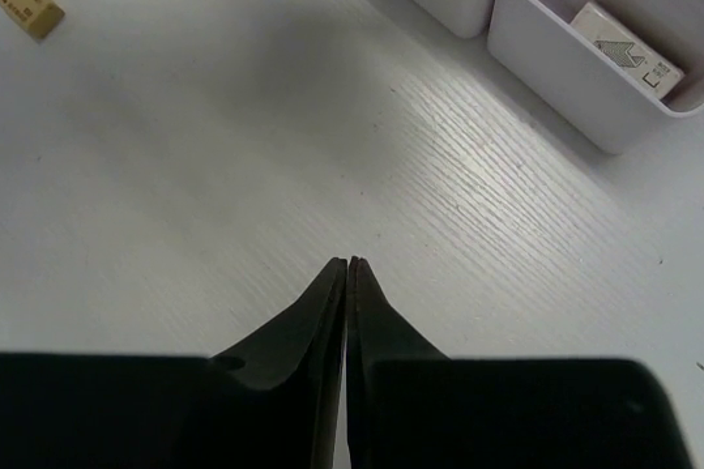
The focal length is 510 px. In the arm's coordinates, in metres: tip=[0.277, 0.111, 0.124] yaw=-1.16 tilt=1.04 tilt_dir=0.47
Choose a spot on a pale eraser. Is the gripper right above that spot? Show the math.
Pale eraser: pixel (658, 76)
Spot straight below the gripper: (380, 279)
Offset right in the image ≈ 0.128 m
Offset up in the image ≈ 0.091 m
Image right, in the arm's axes = (cos(yaw), sin(yaw)) = (cos(-1.16), sin(-1.16)) = (0.399, -0.917)
Image up, in the arm's axes = (-sin(yaw), cos(yaw)) = (0.917, 0.399)
Move = offset right × image right + offset up × image up = 0.128 × (0.399, -0.917) + 0.091 × (0.917, 0.399) = (0.135, -0.081) m
New position = tip + move = (0.277, 0.111) + (0.135, -0.081) = (0.412, 0.030) m
Length of the move = √(0.135² + (-0.081)²) = 0.157 m
Lined up (within 0.02 m)? 0.157 ≥ 0.02, so no
